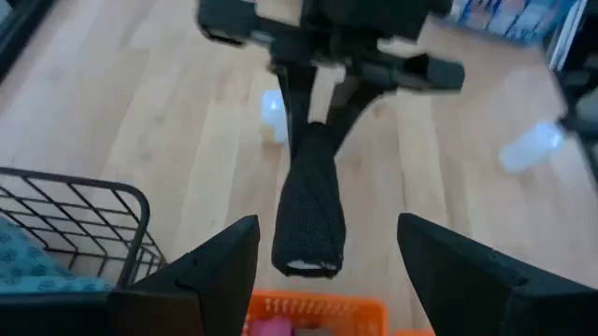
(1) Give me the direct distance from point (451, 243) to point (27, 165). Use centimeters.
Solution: 40.4
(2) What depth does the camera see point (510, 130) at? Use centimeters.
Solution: 37.5
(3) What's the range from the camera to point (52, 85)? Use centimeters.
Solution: 36.1
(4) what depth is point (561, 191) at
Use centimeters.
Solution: 34.0
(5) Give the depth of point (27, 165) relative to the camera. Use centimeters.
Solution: 31.5
